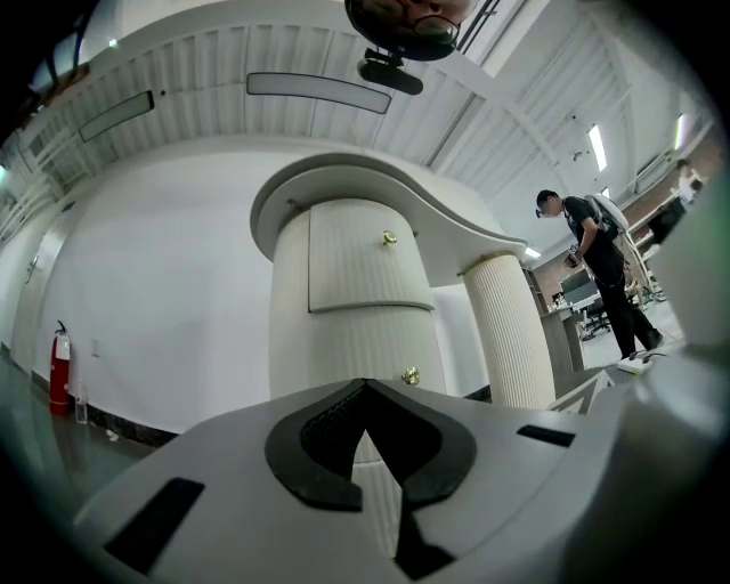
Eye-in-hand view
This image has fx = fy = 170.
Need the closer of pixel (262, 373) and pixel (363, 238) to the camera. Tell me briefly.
Pixel (363, 238), it seems.
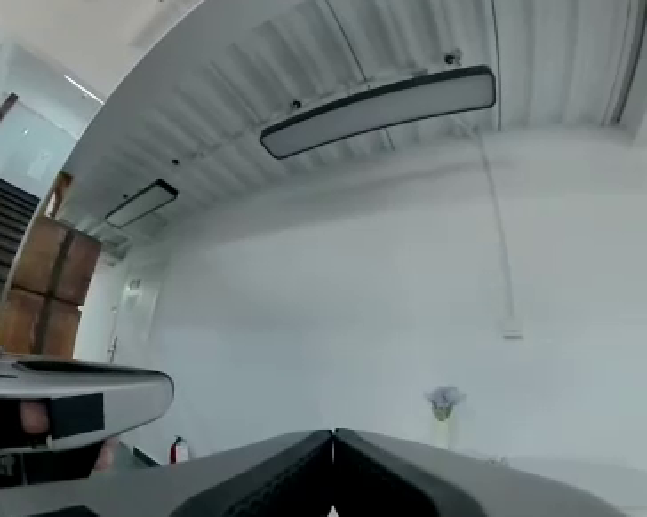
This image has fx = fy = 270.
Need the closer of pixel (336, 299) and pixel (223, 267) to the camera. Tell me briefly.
Pixel (336, 299), it seems.
